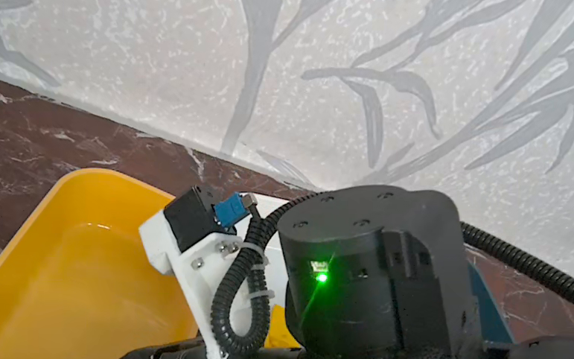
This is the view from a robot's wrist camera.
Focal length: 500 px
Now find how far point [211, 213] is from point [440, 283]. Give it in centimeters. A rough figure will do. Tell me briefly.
The straight-line distance between point [440, 283] and point [211, 213] is 14 centimeters.

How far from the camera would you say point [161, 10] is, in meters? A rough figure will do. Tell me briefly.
The distance between the lens and point [161, 10] is 0.63 meters.

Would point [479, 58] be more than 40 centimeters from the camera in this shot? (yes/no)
yes

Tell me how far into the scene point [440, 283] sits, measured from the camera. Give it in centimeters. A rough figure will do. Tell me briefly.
Point [440, 283] is at a depth of 18 centimeters.

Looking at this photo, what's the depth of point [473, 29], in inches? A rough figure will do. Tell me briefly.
From where the picture was taken, point [473, 29] is about 26 inches away.

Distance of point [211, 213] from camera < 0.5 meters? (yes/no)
yes

